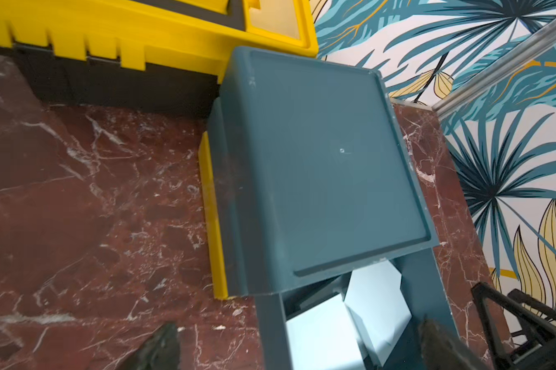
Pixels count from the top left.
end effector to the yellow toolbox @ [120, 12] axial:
9.4 in.
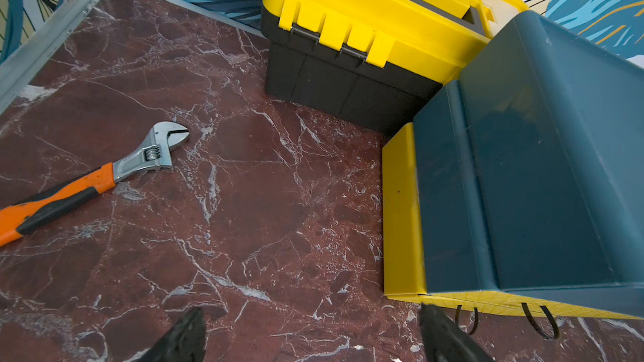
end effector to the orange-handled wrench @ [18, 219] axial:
4.6 in.
